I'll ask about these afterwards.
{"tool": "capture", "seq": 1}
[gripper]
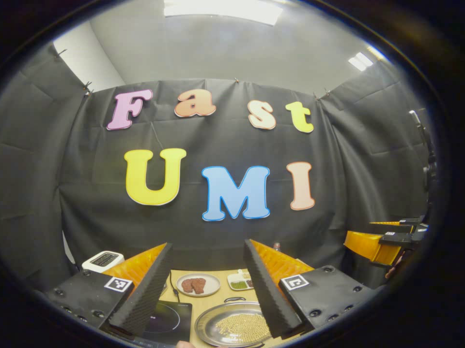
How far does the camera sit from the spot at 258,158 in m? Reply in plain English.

The distance from the camera to the spot at 258,158 comes out to 0.861 m.

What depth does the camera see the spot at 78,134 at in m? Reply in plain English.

In this image, the depth of the spot at 78,134 is roughly 0.591 m.

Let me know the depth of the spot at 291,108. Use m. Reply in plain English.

The spot at 291,108 has a depth from the camera of 0.961 m.

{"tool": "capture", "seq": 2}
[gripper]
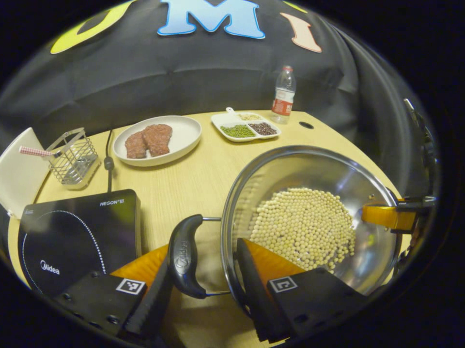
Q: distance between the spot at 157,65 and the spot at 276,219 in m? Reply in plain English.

The spot at 157,65 and the spot at 276,219 sit about 0.528 m from each other.

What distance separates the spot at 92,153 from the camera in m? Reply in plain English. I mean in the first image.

The distance from the camera to the spot at 92,153 comes out to 0.639 m.

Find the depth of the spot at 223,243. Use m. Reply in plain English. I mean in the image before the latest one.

The spot at 223,243 has a depth from the camera of 0.767 m.

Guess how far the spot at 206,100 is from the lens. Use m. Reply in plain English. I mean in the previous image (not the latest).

The distance from the camera to the spot at 206,100 comes out to 0.888 m.

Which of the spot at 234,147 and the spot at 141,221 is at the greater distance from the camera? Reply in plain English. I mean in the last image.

Checking the spot at 234,147 against the spot at 141,221, the farther from the camera turns out to be the spot at 234,147.

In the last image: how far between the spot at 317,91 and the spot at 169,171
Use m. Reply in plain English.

The vector from the spot at 317,91 to the spot at 169,171 has a length of 0.715 m.

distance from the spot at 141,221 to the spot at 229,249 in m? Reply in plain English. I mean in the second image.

The distance from the spot at 141,221 to the spot at 229,249 is 0.142 m.

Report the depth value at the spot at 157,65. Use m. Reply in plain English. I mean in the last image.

Measured from the camera, the spot at 157,65 is 0.308 m away.

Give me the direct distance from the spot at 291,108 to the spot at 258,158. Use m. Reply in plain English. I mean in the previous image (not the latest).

Straight-line distance, the spot at 291,108 to the spot at 258,158: 0.529 m.

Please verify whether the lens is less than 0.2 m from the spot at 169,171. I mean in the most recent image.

No.

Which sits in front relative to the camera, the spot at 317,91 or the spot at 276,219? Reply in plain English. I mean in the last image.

In the comparison between the spot at 317,91 and the spot at 276,219, the closer to the camera is the spot at 276,219.

